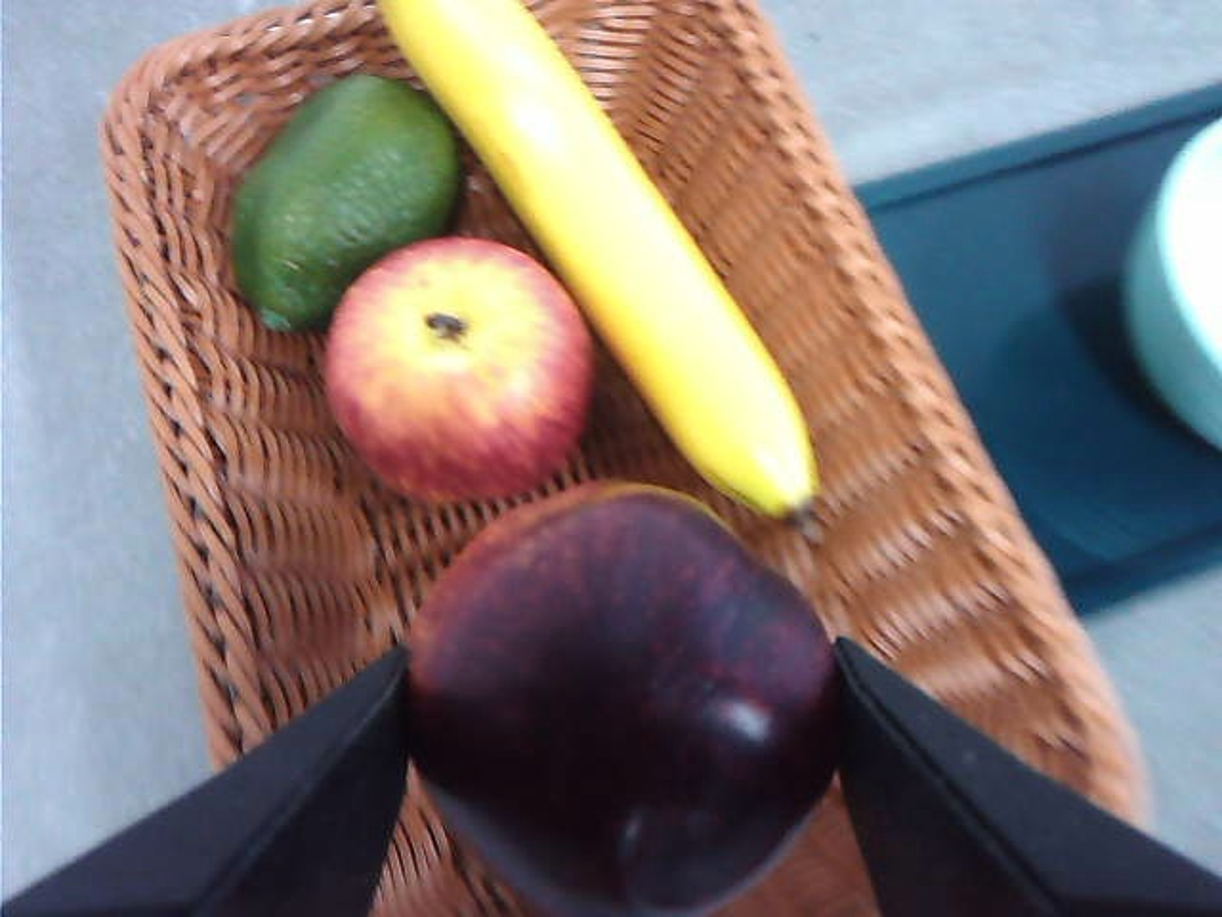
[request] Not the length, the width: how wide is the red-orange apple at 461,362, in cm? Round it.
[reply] Just about 7 centimetres.
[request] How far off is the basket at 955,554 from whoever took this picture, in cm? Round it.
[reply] Maybe 22 centimetres.
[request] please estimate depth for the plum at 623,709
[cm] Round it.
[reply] Its depth is about 10 centimetres.
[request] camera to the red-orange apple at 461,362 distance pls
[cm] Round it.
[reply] About 21 centimetres from the camera.
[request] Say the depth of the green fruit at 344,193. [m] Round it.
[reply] Its depth is about 0.24 metres.
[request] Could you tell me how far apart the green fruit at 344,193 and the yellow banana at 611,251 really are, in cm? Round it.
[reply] They're about 8 centimetres apart.
